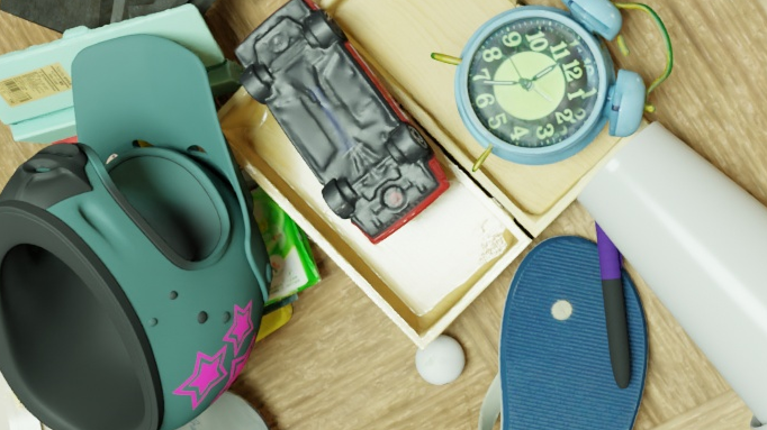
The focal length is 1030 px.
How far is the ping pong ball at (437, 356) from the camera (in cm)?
84.0
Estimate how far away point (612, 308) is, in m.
0.766
